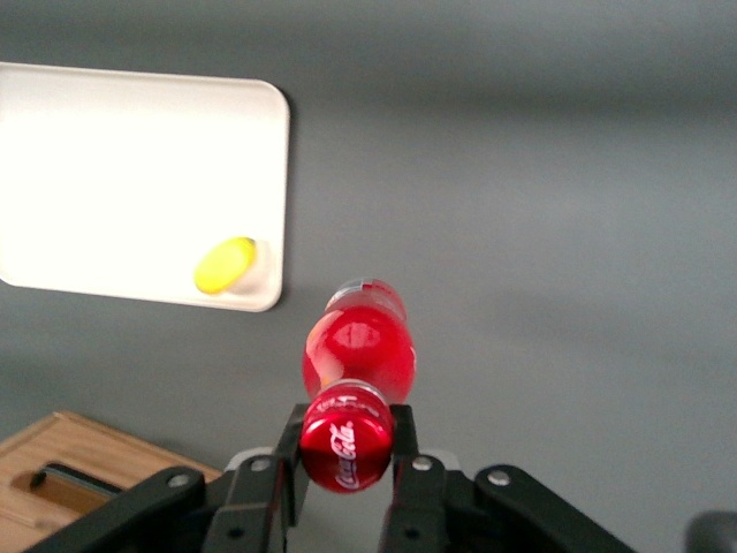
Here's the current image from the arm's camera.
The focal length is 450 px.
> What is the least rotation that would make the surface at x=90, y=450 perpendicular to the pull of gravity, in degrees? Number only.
85
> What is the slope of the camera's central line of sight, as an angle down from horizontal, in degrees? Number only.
79
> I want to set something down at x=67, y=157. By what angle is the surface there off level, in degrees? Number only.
1
